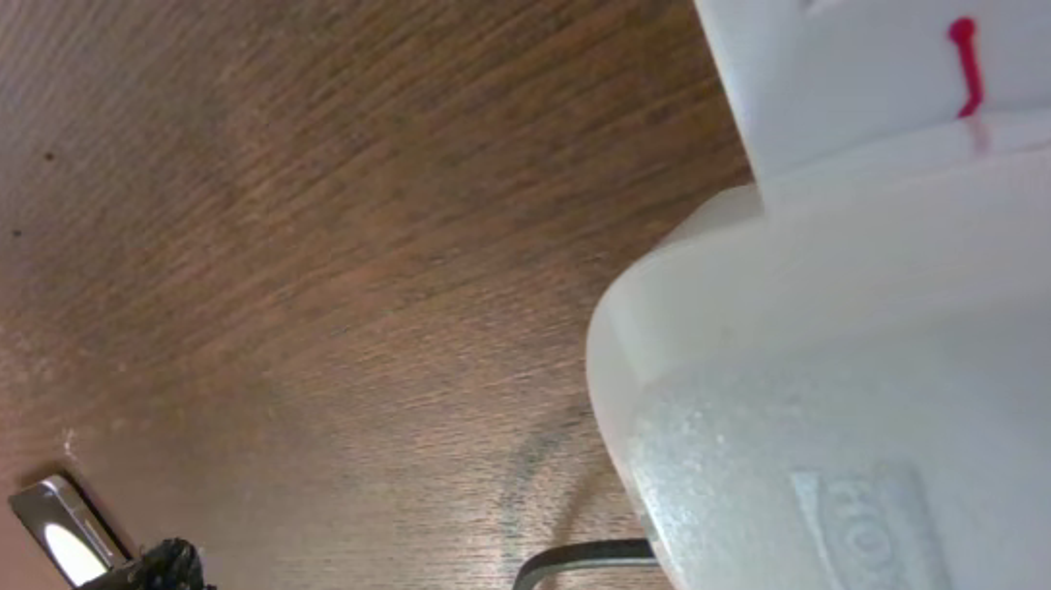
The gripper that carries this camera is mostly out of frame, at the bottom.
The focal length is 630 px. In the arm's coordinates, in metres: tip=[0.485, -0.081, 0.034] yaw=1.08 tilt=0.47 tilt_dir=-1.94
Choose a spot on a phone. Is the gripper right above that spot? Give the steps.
Phone: pixel (55, 511)
Where the gripper would land: (605, 430)
Gap right in the picture ≈ -0.252 m
Gap up in the picture ≈ -0.123 m
Picture right, in the arm's axes = (cos(yaw), sin(yaw)) = (cos(1.08), sin(1.08)) = (0.471, 0.882)
Picture up, in the arm's axes = (-sin(yaw), cos(yaw)) = (-0.882, 0.471)
Move = gap right × picture right + gap up × picture up = -0.252 × (0.471, 0.882) + (-0.123) × (-0.882, 0.471) = (-0.010, -0.280) m
New position = tip + move = (0.485, -0.081) + (-0.010, -0.280) = (0.475, -0.361) m
Distance to move = √((-0.010)² + (-0.280)²) = 0.280 m
Lined up (within 0.02 m)? 0.280 ≥ 0.02, so no
